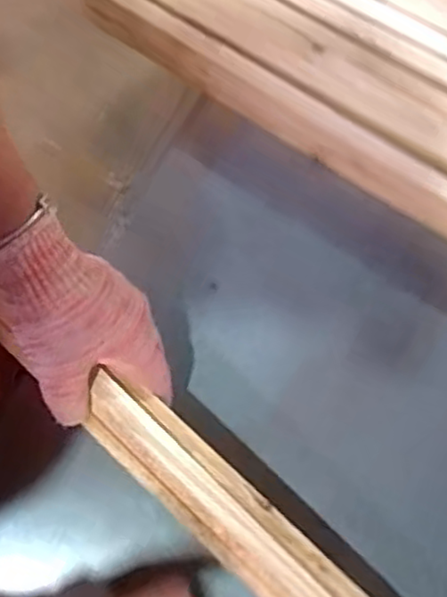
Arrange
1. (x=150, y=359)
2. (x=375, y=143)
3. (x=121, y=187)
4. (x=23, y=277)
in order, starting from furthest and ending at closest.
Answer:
(x=121, y=187), (x=375, y=143), (x=150, y=359), (x=23, y=277)

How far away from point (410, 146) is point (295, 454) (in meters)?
0.258

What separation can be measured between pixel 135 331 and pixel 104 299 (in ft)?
0.102

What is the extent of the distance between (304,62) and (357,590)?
404 mm

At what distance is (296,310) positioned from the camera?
22.14 inches

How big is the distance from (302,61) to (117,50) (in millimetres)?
922

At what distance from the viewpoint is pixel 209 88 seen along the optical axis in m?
0.603

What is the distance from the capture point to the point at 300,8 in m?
0.591

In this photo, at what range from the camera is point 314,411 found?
1.787 feet

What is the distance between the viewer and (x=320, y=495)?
52.8 cm

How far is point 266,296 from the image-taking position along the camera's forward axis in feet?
1.849

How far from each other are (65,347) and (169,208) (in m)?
0.194

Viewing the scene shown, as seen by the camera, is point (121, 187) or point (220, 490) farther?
point (121, 187)

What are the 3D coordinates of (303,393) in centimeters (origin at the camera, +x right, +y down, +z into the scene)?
(6.4, 7.7, 54.7)

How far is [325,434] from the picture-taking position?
21.30 inches

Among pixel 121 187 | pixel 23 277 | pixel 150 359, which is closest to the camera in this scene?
pixel 23 277

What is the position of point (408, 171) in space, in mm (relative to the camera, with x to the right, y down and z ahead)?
(144, -97, 549)

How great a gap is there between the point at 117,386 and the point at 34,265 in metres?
0.101

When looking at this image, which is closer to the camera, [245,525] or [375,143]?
[245,525]

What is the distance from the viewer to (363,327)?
0.559m

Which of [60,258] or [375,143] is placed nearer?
[60,258]

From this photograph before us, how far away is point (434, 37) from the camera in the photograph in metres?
0.583

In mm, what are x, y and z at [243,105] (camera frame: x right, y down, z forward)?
(16, -159, 594)
